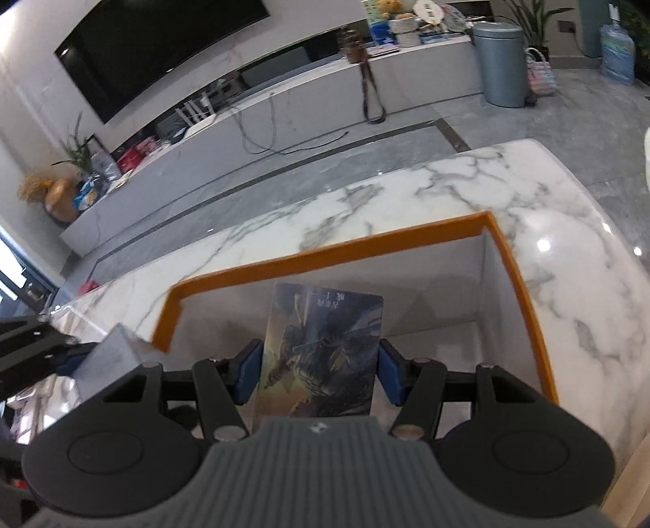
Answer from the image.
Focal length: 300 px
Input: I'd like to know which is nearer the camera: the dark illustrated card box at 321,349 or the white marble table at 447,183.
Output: It's the dark illustrated card box.
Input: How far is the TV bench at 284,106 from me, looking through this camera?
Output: About 4.3 feet.
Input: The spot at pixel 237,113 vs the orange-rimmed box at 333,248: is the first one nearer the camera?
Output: no
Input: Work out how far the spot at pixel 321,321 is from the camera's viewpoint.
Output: 0.4 feet from the camera.
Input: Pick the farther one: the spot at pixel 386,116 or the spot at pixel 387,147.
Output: Probably the spot at pixel 386,116.
